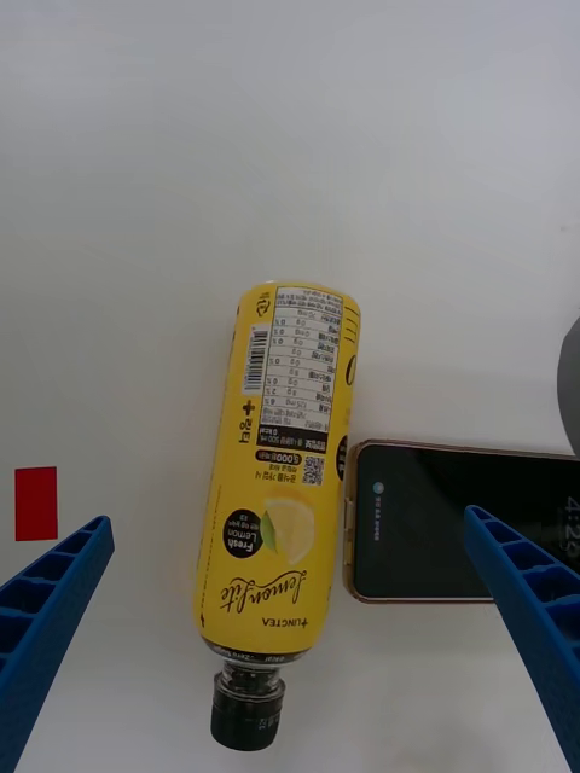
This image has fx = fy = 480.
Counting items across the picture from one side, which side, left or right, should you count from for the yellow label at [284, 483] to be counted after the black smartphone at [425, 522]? right
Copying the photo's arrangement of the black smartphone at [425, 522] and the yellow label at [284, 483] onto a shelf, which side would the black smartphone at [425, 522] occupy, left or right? right
